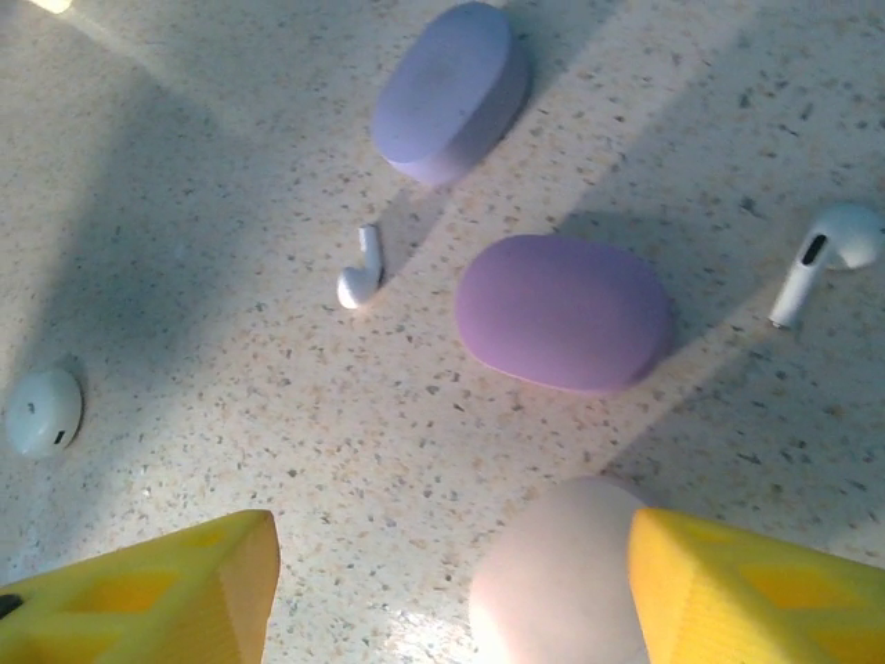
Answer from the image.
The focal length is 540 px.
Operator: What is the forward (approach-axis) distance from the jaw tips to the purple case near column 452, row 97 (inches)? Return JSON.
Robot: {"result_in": 4.7}
